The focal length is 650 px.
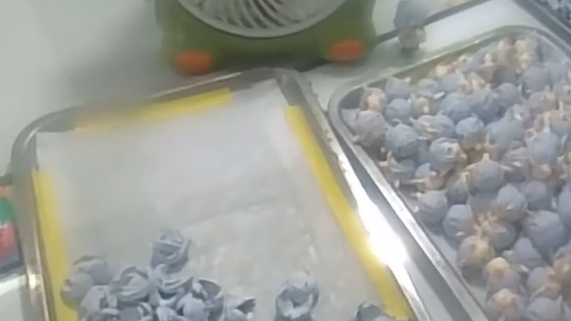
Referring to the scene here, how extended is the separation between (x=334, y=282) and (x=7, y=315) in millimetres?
242

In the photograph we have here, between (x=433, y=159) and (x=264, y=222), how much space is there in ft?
0.499

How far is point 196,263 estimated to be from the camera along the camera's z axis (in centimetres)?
52.4

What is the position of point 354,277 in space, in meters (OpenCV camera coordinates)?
(0.055, 0.092, 0.510)

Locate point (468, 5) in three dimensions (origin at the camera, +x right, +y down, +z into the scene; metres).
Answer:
(0.209, -0.177, 0.720)

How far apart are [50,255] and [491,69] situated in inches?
16.44

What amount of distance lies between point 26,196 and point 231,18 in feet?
0.778

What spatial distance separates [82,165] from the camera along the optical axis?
59.3 cm

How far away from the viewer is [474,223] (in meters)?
0.521

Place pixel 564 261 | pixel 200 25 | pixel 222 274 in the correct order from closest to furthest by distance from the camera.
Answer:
1. pixel 564 261
2. pixel 222 274
3. pixel 200 25

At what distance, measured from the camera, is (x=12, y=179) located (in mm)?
578

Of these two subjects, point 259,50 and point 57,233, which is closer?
point 57,233

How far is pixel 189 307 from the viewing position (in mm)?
477

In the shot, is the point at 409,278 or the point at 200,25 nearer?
the point at 409,278

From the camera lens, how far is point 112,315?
482 mm

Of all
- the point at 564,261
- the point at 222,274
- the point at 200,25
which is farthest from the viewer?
the point at 200,25

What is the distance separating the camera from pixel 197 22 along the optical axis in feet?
2.025

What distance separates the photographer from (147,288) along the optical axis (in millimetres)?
492

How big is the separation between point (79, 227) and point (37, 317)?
78 millimetres

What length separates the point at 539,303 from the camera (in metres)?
0.468

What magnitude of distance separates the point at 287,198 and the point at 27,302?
0.211 m

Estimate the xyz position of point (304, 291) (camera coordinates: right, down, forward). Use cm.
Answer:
(1.6, 10.0, 50.0)
